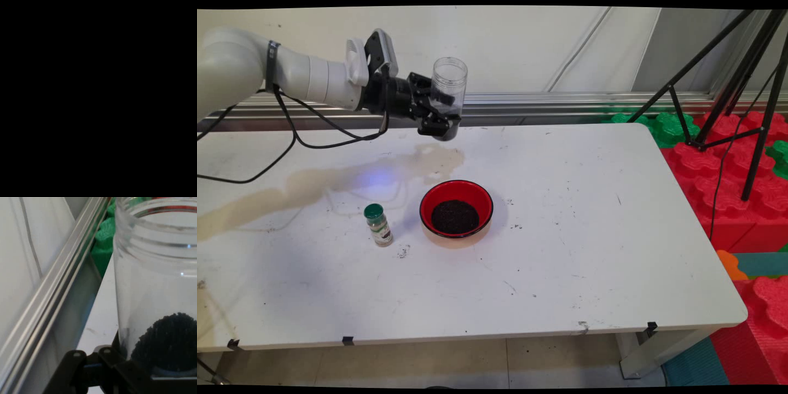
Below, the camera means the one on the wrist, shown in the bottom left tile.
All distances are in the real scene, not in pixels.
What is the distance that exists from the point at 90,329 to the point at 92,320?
2.2 centimetres

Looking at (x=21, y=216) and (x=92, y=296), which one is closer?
(x=21, y=216)

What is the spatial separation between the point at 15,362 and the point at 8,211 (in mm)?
348

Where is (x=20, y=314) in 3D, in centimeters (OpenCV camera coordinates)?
(-18.7, 4.5, 61.4)

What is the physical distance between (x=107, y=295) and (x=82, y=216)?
0.410 m

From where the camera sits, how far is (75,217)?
0.861 metres

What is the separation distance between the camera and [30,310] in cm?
59.3

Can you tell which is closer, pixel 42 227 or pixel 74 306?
pixel 42 227

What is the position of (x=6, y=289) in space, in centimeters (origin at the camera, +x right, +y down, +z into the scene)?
(-21.3, -1.4, 59.2)

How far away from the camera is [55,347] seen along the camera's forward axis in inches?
29.67

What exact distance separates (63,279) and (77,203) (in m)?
0.356

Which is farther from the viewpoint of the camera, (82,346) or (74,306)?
(74,306)

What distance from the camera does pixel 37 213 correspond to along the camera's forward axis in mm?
698

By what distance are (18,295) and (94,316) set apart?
9.10 inches

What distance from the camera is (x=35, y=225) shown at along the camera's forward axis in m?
0.687

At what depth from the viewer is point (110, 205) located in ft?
3.053

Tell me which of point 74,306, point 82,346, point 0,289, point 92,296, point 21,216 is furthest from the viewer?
point 92,296

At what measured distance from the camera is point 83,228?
2.585 feet

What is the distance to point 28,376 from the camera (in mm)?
645

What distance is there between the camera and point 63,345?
79.3cm

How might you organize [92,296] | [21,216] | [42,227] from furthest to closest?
1. [92,296]
2. [42,227]
3. [21,216]

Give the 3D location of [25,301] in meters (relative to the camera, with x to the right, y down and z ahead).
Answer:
(-0.182, 0.016, 0.637)

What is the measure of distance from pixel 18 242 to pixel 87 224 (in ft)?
0.837
